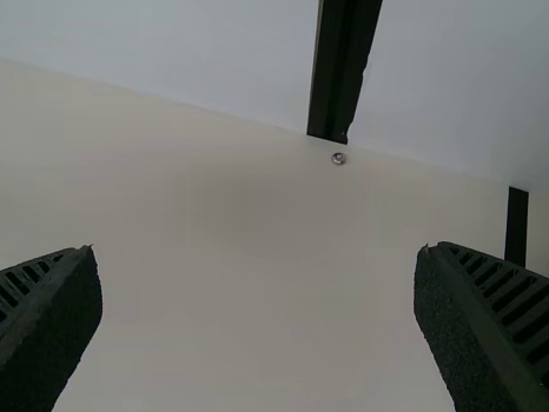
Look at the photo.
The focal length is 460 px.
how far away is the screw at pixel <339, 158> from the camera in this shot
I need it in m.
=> 0.433 m
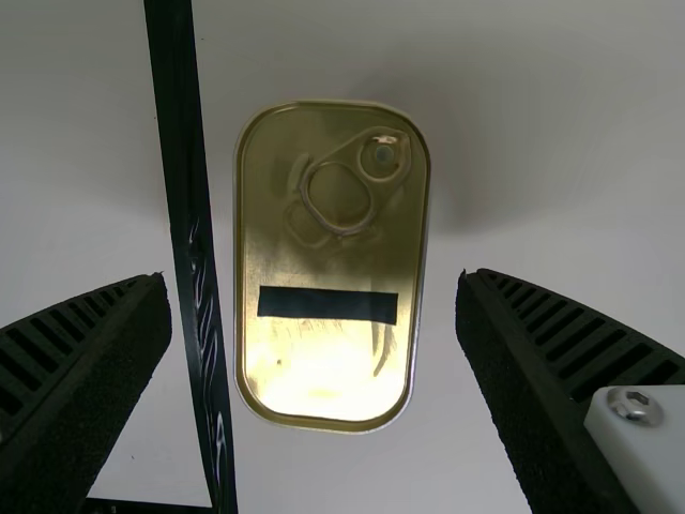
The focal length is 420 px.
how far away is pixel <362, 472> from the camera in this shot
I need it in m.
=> 0.198 m
